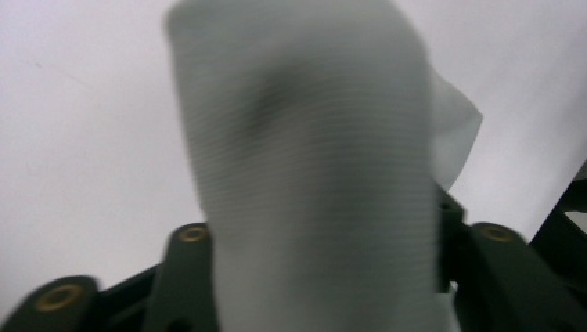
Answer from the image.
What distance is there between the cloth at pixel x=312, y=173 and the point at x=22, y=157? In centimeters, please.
~26.6cm
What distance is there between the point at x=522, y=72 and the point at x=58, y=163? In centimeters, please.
~38.9cm
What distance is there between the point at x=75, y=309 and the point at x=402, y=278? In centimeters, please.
~6.2cm
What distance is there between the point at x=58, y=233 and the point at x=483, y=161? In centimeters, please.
~34.3cm
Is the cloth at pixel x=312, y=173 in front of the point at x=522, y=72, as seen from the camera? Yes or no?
yes
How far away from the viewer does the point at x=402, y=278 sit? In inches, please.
Roughly 2.4in.
